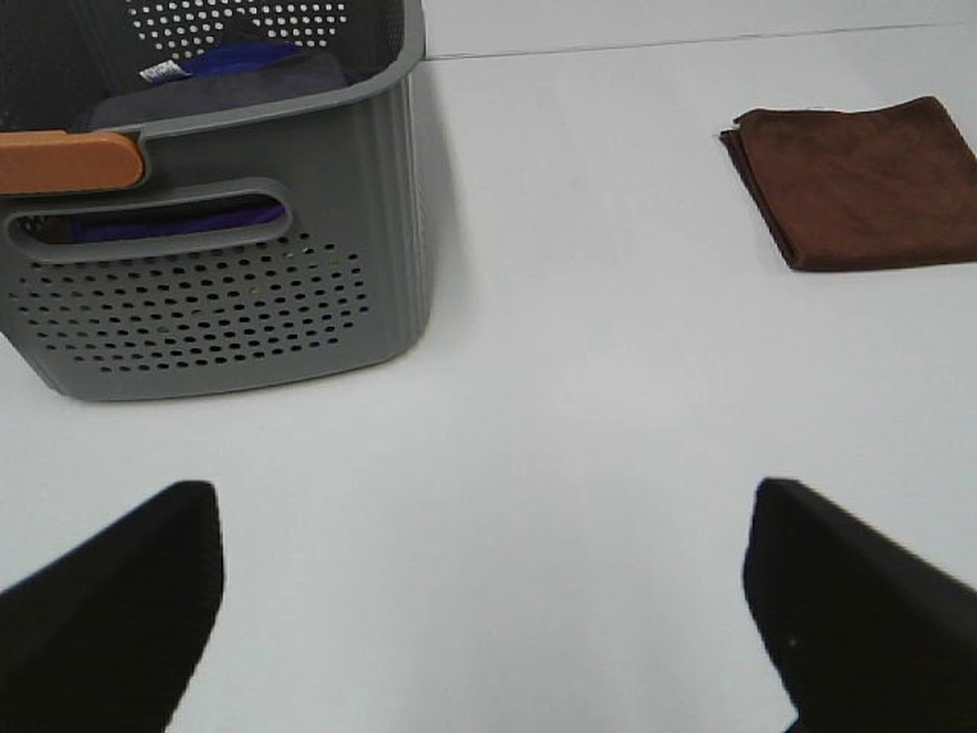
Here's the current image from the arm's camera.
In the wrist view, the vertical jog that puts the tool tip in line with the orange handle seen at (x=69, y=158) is 0.033 meters up.
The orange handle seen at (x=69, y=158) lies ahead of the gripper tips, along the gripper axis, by 0.191 meters.
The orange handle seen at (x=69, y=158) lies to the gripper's left.
